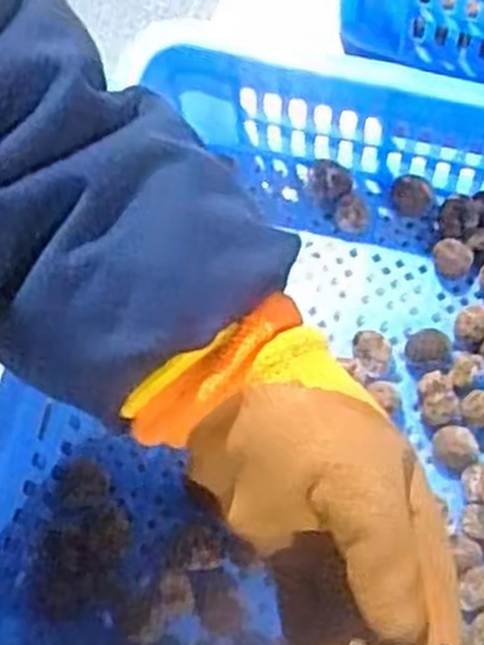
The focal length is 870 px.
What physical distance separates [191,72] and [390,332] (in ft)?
0.63

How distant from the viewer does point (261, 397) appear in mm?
326

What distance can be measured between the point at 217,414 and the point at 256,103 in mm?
268

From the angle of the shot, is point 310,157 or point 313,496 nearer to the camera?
point 313,496

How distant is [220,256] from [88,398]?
8.6 centimetres

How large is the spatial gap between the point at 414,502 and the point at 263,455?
0.07 metres

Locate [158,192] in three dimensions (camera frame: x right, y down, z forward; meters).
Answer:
(-0.030, -0.046, 0.326)

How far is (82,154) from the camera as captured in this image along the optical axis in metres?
0.32

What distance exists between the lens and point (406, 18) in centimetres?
58.9

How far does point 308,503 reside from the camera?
0.32 meters

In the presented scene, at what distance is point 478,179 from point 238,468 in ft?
0.97

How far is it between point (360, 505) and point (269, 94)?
30.3cm

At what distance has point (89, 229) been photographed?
0.32m

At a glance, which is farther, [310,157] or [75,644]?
[310,157]

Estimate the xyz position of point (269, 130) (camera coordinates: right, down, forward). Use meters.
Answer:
(0.019, -0.120, 0.570)

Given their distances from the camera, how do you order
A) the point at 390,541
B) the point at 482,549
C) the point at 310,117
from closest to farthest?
the point at 390,541, the point at 482,549, the point at 310,117

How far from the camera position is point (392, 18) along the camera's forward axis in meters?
0.59

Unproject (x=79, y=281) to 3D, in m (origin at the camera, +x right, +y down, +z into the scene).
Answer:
(-0.058, -0.014, 0.321)

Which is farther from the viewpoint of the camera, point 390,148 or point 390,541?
point 390,148

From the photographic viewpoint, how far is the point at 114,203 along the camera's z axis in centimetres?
32.1

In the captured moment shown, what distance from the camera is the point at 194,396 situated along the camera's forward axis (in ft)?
1.09

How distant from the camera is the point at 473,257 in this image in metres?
0.54

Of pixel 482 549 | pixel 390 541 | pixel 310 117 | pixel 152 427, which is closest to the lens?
pixel 390 541
